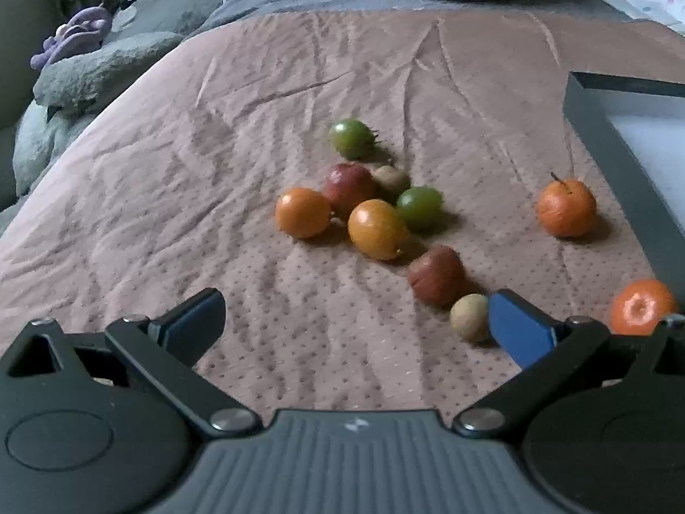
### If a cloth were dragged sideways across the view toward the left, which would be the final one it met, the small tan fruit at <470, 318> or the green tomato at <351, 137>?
the green tomato

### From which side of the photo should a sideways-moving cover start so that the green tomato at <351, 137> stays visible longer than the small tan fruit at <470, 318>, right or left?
right

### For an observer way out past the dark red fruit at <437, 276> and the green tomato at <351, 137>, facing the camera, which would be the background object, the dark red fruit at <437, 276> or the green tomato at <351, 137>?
the dark red fruit

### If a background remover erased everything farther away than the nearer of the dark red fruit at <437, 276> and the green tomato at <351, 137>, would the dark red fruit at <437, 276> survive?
yes

